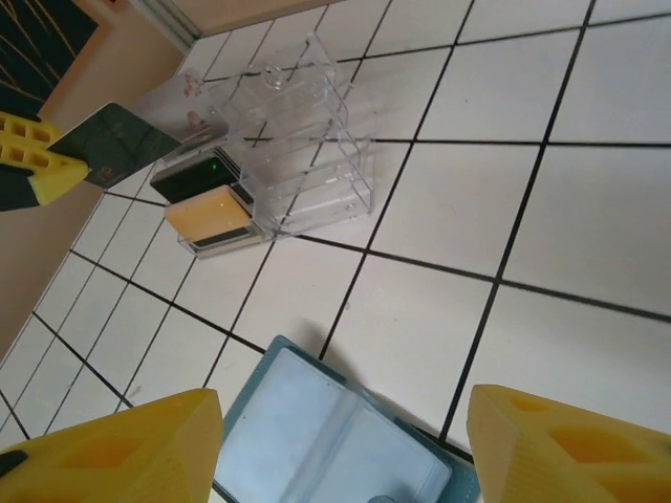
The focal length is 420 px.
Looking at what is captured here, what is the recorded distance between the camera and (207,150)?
353mm

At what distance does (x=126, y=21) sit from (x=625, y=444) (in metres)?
0.839

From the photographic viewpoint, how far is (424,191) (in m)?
0.308

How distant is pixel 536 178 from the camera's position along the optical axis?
0.867 feet

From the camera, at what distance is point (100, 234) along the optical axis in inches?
22.75

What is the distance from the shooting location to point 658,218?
218 millimetres

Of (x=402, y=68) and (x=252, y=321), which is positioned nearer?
(x=252, y=321)

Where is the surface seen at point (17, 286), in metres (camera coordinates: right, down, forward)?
(-0.484, 0.047, 0.624)

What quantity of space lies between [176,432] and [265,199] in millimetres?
323

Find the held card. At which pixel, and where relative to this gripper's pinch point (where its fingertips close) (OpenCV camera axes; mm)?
(110, 148), offset (-157, -109, 191)

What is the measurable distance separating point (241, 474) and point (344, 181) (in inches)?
9.19

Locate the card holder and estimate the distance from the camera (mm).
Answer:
(314, 429), 260 mm

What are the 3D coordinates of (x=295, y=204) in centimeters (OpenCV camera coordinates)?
(-3.7, -4.7, 37.8)

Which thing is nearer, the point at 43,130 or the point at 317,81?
the point at 43,130

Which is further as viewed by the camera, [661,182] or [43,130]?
[43,130]

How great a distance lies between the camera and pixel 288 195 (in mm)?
388

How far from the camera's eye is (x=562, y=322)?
0.222 meters

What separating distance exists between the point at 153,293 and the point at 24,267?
33.5 centimetres

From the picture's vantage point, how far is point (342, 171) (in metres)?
0.362
